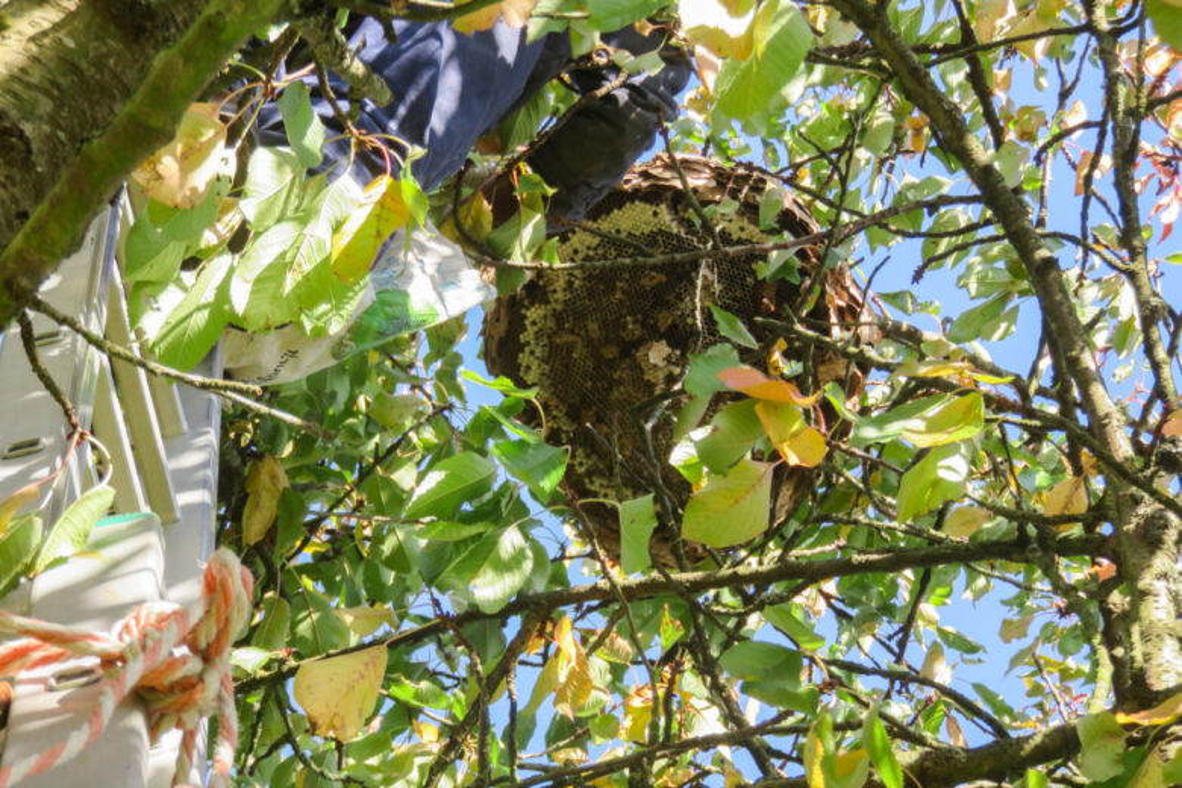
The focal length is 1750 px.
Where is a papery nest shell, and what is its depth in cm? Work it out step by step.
Location: (659, 328)
Edges: (556, 443), (787, 194)
Span in pixels = √((787 − 556)² + (443 − 194)²) = 340 px
Real span ≈ 35.1 cm
Distance from the camera = focal length × real span ÷ span in pixels = 1750 × 35.1 ÷ 340 = 180.7 cm
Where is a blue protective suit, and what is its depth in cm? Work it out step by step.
Location: (487, 94)
Edges: (262, 112), (675, 115)
Span in pixels = √((675 − 262)² + (115 − 112)²) = 413 px
Real span ≈ 39.4 cm
Distance from the camera = focal length × real span ÷ span in pixels = 1750 × 39.4 ÷ 413 = 166.9 cm
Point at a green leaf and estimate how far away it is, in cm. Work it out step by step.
Location: (196, 317)
Edges: (168, 365), (231, 256)
Span in pixels = √((231 − 168)² + (365 − 256)²) = 126 px
Real span ≈ 8.7 cm
Distance from the camera = focal length × real span ÷ span in pixels = 1750 × 8.7 ÷ 126 = 120.8 cm
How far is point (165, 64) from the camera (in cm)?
89.2
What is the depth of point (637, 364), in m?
1.774
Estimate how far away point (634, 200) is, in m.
1.864
